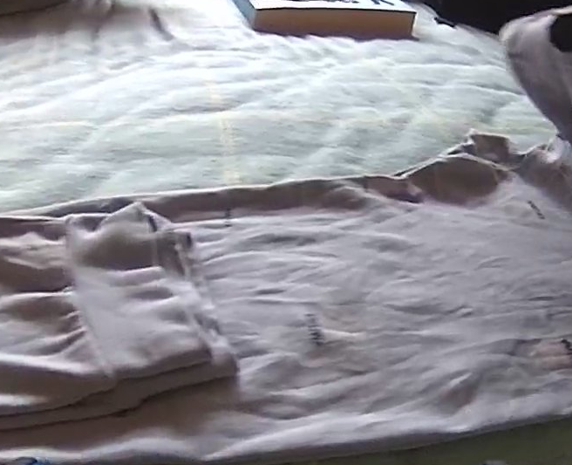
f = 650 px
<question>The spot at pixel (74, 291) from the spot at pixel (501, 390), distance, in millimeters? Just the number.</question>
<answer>175</answer>
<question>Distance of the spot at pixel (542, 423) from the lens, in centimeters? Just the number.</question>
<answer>24.2</answer>
